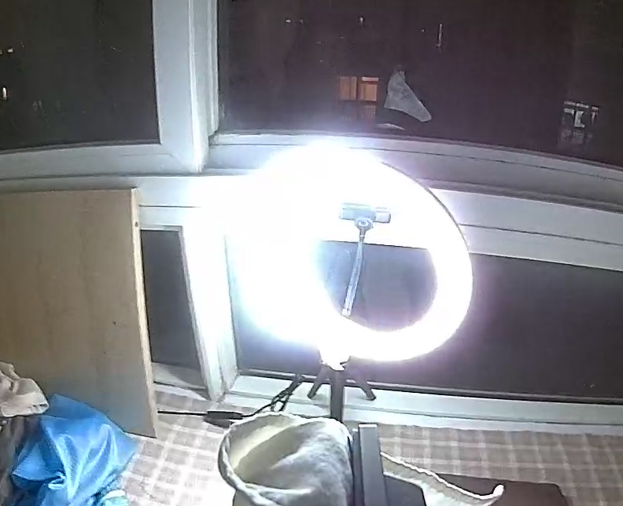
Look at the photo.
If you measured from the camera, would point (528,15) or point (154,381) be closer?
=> point (528,15)
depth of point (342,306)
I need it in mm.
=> 616
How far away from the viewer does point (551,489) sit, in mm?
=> 595
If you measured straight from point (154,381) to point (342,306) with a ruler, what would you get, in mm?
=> 453
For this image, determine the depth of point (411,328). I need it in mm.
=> 564
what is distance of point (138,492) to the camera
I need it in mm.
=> 640
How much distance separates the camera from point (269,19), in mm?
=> 614
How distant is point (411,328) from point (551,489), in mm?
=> 352
